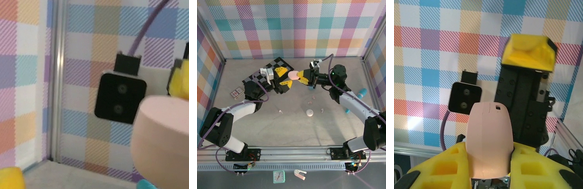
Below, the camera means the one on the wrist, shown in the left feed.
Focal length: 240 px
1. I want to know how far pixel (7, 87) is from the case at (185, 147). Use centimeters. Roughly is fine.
Looks like 66 cm.
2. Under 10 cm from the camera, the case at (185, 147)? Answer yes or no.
Yes
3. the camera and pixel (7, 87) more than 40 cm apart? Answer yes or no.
Yes
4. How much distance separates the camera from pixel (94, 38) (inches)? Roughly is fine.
31 in.
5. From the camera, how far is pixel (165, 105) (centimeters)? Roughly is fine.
Maybe 10 cm.
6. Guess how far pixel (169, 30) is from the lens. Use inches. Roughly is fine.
27 in, roughly.
